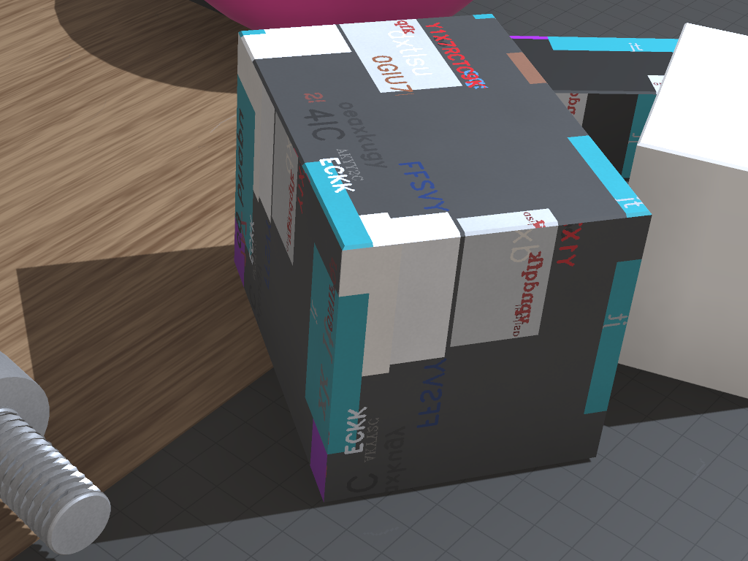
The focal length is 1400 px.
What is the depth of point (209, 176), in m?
0.53
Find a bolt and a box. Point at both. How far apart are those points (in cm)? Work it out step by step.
Bolt: pixel (43, 470), depth ≈ 36.6 cm
Box: pixel (428, 250), depth ≈ 35.5 cm
Offset across the image ≈ 11.6 cm
Depth offset = 36.6 - 35.5 = 1.1 cm
Distance = sqrt(offset across the image^2 + depth offset^2) = sqrt(11.6^2 + 1.1^2) = 11.7 cm
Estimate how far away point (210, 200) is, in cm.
52.1
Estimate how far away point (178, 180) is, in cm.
53.0
